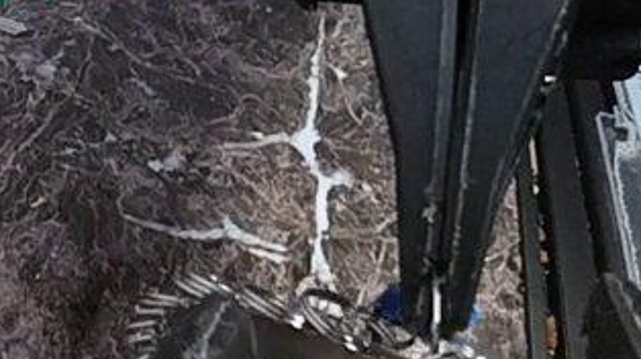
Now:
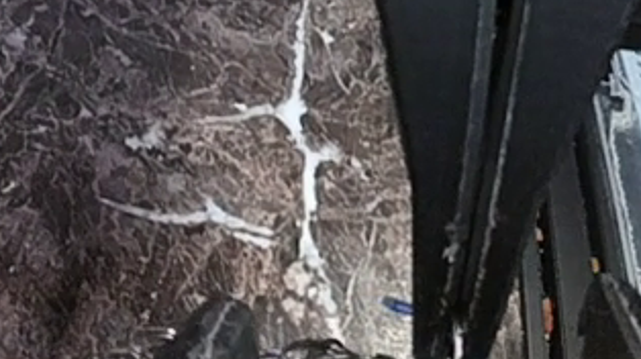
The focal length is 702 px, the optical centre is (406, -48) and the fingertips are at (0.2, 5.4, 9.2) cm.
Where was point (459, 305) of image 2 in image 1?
[439, 263]
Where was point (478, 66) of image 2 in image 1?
[444, 52]
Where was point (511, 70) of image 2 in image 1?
[471, 54]
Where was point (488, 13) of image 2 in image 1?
[451, 8]
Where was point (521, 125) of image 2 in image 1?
[483, 98]
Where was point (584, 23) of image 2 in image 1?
[529, 11]
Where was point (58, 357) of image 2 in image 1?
[78, 357]
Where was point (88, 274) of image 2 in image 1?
[110, 282]
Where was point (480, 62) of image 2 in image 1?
[446, 48]
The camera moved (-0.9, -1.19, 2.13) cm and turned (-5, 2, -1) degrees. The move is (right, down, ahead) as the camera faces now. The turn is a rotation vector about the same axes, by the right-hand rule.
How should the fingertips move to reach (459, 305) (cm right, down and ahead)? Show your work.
In image 1: (439, 263)
Lens distortion: too large to triangulate
Depth by eye: about 10.7 cm
Right of the camera: about 0.9 cm
Down from the camera: about 5.9 cm
From the fingertips = (right, down, depth) - fingertips = (0.9, 5.9, 10.7) - (0.2, 5.4, 9.2) = (0.7, 0.5, 1.5) cm
Is that point where the fingertips would close? maybe
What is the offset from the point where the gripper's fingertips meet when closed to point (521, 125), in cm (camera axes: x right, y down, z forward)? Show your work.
In image 1: (483, 98)
Lens distortion: small
Without the rotation = (483, 98) rotated by (5, -2, 1) degrees = (455, 36)
Parallax in y = 36 - 125 = -89 px
Pixels from centre = 36 - (-48) = 84 px
Depth = (focal length * move down - pixels from centre * move ahead) / parallax = (702 * (-1.19) - 84 * 2.13) / (-89) = (-835.38 - 178.92) / (-89) = -1014.3 / (-89) = 11.4 cm
Right of the camera = (x - centre x) * depth / focal length = (521 - 406) * 11.4 / 702 = 1.9 cm
Down from the camera = (y - centre y) * depth / focal length = (125 - (-48)) * 11.4 / 702 = 2.8 cm
From the fingertips = (right, down, depth) - fingertips = (1.9, 2.8, 11.4) - (0.2, 5.4, 9.2) = (1.7, -2.6, 2.2) cm
Is that point where the fingertips would close? no
